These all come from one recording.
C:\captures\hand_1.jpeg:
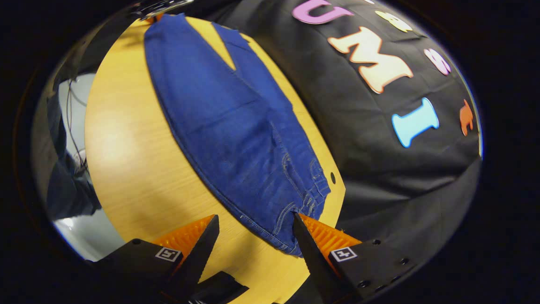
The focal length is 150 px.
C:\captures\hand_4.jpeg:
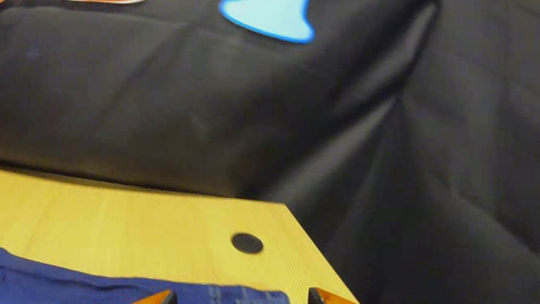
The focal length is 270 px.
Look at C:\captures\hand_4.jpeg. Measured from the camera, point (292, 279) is 33.5 centimeters away.
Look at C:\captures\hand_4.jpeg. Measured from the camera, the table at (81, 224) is 27.6 centimeters away.
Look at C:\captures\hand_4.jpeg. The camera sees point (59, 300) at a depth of 14.2 centimeters.
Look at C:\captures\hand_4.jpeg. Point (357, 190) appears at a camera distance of 67.0 centimeters.
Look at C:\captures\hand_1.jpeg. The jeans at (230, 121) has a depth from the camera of 23.1 centimeters.
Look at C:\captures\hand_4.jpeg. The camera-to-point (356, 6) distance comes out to 45.6 centimeters.
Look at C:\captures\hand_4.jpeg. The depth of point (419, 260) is 53.5 centimeters.
